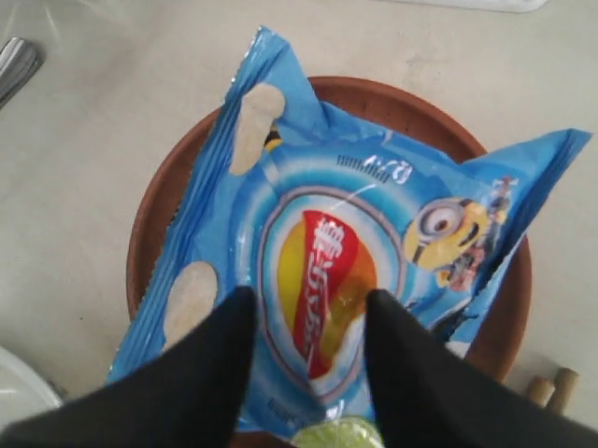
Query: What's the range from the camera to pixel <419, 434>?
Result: 0.075m.
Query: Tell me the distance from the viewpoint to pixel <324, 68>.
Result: 0.210m.
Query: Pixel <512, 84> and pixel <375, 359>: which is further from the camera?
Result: Pixel <512, 84>.
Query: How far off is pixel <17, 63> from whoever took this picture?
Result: 0.217m.
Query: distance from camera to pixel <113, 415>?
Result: 0.061m.
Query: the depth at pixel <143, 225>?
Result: 0.189m.
